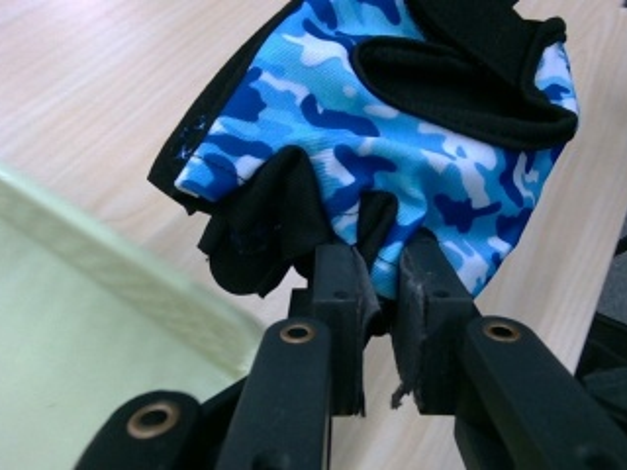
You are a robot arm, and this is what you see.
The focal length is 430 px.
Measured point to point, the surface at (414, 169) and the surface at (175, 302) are 17 centimeters apart.
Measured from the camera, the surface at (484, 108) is 10 centimeters away.
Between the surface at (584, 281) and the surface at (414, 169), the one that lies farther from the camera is the surface at (584, 281).
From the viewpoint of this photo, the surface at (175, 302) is 22 centimeters away.
